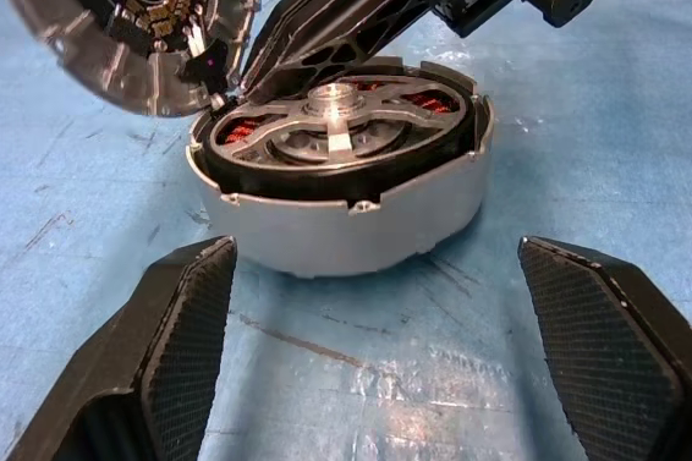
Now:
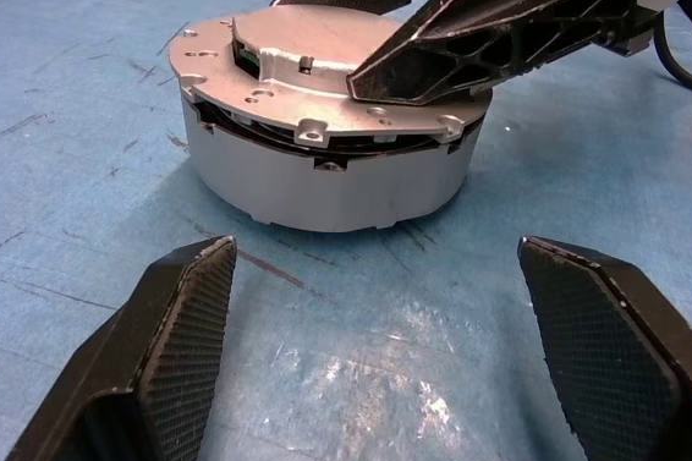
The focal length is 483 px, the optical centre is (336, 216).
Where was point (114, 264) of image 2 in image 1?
hidden
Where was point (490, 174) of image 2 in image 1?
[519, 190]
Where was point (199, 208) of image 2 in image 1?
[240, 295]
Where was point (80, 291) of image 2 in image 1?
hidden
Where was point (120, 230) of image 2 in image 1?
hidden
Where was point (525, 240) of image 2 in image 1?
on the gripper
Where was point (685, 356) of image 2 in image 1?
on the gripper
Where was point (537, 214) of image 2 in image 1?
[576, 229]
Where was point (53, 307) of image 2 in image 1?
hidden
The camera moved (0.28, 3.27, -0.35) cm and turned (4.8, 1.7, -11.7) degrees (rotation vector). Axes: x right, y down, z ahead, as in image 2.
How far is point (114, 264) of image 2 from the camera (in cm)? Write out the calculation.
In image 1: hidden, so can't triangulate
Estimated depth ≈ 13.1 cm
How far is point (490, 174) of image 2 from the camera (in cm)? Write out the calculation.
In image 1: (519, 190)
Lens distortion: small
With the camera's turn undone = (519, 190) rotated by (-4.8, -1.7, 11.7) degrees = (501, 266)
Shift in y = 266 - 174 = 92 px
Pixels from centre = 266 - 216 = 50 px
Depth = (focal length × move down - pixels from centre × move ahead) / shift = (483 × 3.27 - 50 × (-0.35)) / 92 = (1579.41 - (-17.5)) / 92 = 1596.91 / 92 = 17.4 cm
